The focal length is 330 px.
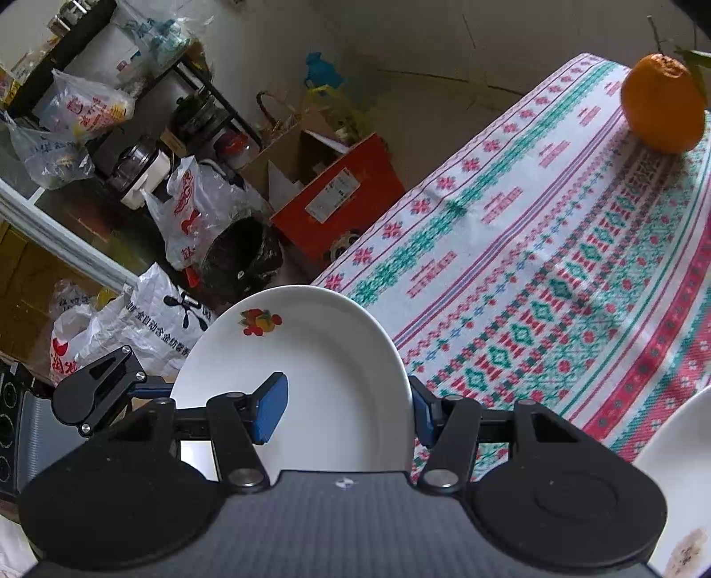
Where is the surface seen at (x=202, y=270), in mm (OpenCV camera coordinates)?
(-410, -99, 895)

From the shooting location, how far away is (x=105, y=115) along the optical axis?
0.709 m

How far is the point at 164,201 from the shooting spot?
3.407ft

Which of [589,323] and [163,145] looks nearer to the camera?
[589,323]

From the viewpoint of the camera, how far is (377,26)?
3.326ft

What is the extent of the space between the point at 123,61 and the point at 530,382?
5.207 ft

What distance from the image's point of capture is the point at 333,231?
0.787 metres

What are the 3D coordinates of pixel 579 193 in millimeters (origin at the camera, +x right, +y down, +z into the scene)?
(161, -76, 176)

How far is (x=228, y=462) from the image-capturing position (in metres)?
0.061

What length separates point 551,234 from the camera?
177 mm

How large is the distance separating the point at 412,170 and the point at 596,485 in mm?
1143

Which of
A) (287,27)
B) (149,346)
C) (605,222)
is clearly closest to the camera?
(605,222)

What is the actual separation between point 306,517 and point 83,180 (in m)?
1.474

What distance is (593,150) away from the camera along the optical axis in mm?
180

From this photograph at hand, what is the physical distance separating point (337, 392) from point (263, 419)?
0.188ft

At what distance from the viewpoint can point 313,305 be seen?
0.552ft

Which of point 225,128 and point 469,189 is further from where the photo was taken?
point 225,128

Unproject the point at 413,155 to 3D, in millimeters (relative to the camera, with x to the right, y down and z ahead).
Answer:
(248, -536, 1084)

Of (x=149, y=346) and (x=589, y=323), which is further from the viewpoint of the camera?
(x=149, y=346)

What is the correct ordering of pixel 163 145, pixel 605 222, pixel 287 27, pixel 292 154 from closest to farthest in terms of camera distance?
pixel 605 222
pixel 292 154
pixel 163 145
pixel 287 27

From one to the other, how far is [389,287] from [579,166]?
17.3 centimetres

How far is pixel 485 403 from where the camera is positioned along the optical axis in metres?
0.158

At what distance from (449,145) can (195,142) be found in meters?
0.977
